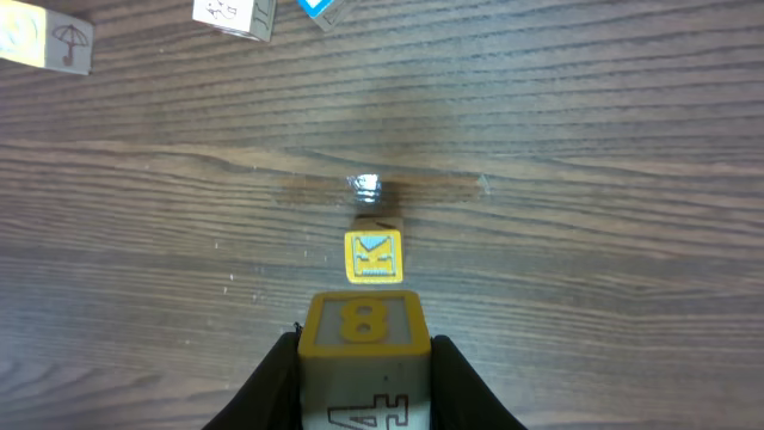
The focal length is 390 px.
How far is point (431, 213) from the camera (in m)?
0.230
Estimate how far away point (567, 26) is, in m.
0.202
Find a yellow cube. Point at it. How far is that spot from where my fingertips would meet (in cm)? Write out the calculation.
Where the fingertips would meet: at (377, 355), depth ~ 9.5 cm
Yellow cube: at (364, 339), depth ~ 8.3 cm
Forward = object depth - fingertip depth = 8.3 - 9.5 = -1.2 cm
Right of the fingertips ~ -0.3 cm
Down from the fingertips ~ -0.8 cm
Total distance = sqrt(forward**2 + right**2 + down**2) = sqrt((-1.2)**2 + (-0.3)**2 + (-0.8)**2) = 1.5 cm
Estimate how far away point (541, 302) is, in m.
0.236
